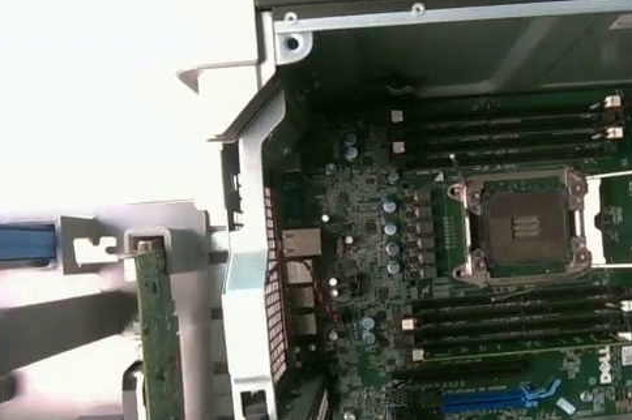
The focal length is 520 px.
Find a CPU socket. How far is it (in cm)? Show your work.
Pixel: (522, 217)
Edges: (464, 231), (582, 223)
Span in the image = √((582 - 464)² + (231 - 223)²) = 118 px
Real span ≈ 8.1 cm
Distance = focal length · real span / span in the image = 520 · 8.1 / 118 = 35.7 cm
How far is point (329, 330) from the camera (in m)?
0.349
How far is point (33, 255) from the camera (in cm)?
30.4
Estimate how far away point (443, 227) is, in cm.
35.1
